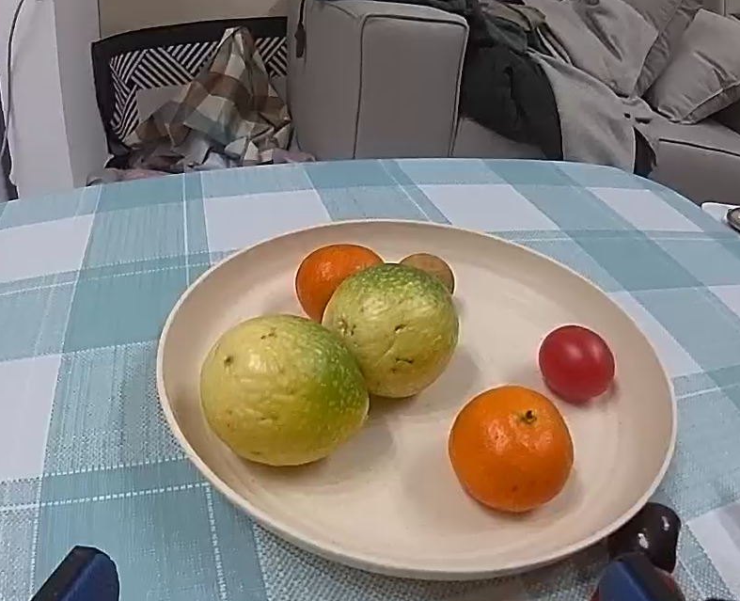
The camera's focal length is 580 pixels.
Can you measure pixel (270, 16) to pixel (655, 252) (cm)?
137.8

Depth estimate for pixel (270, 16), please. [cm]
143.1

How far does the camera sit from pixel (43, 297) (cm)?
26.7

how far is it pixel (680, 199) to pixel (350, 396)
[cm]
43.6

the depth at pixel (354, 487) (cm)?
18.2

